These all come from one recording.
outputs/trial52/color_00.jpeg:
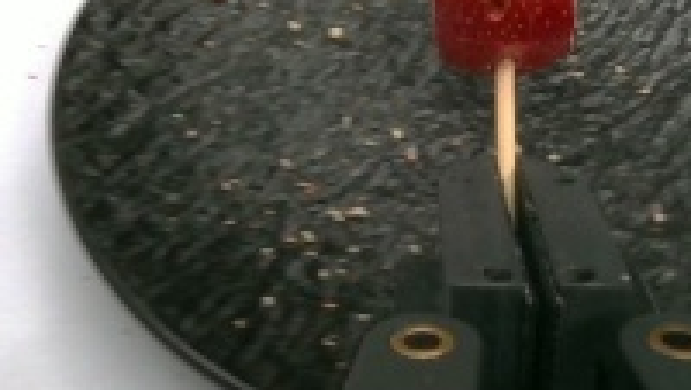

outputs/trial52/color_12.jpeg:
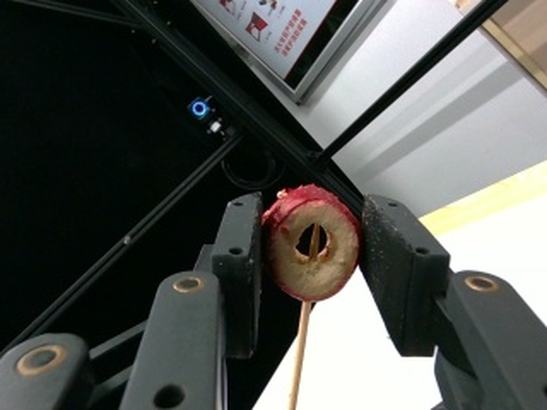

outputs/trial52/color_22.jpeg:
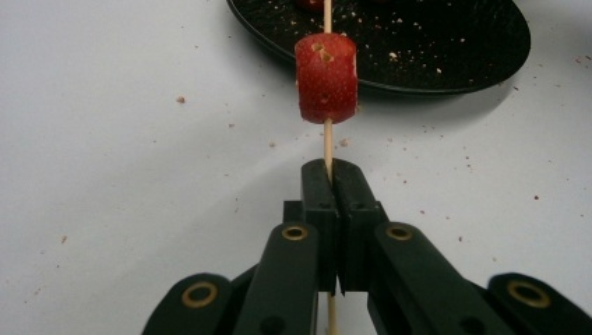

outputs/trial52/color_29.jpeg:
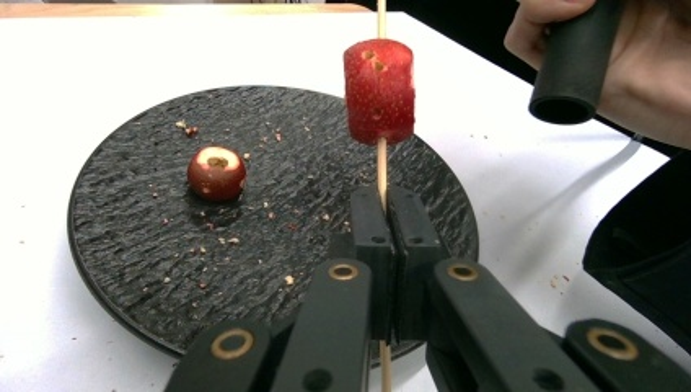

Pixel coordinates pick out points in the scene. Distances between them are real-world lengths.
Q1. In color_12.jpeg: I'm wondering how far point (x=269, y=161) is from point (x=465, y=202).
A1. 118.2cm

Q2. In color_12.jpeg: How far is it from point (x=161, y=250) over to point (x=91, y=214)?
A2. 26.4cm

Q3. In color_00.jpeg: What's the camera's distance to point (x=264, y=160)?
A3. 20.1cm

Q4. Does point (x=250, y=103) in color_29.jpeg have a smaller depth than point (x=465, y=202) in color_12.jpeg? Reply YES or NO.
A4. YES

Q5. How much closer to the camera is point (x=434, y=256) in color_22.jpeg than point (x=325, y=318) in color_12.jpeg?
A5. 49.0cm

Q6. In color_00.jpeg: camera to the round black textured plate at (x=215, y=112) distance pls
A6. 20.7cm

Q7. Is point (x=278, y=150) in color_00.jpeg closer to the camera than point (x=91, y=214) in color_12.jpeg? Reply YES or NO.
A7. YES

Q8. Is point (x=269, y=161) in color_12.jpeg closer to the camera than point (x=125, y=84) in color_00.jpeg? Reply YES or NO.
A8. NO

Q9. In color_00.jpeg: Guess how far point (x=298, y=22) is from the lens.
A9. 23.3cm

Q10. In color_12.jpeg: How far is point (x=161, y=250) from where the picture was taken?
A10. 134.4cm

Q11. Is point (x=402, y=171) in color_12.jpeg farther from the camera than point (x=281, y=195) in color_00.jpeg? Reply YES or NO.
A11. YES

